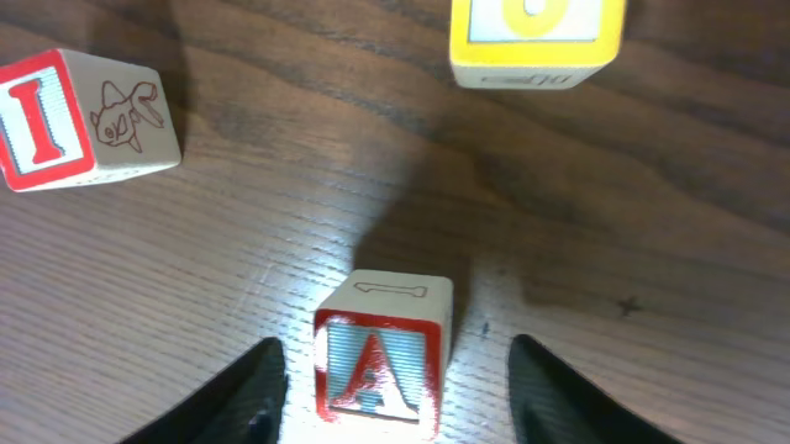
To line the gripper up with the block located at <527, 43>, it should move 2.5 cm right and 7.0 cm up.
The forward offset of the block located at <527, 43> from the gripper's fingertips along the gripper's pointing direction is 0.7 cm.
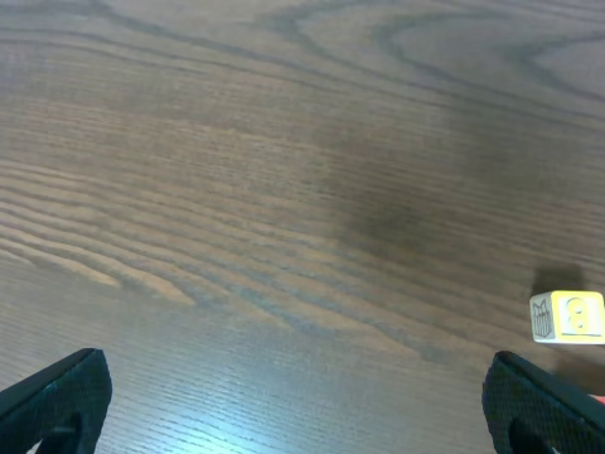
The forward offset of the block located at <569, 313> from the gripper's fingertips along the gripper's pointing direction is 12.4 cm.
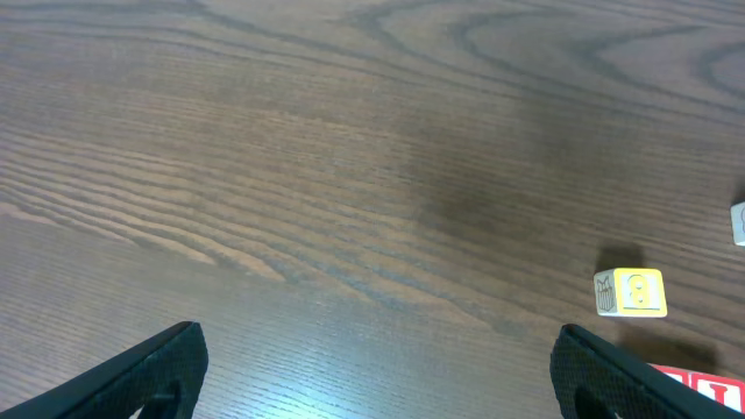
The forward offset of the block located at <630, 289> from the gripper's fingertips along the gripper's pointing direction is 12.4 cm.
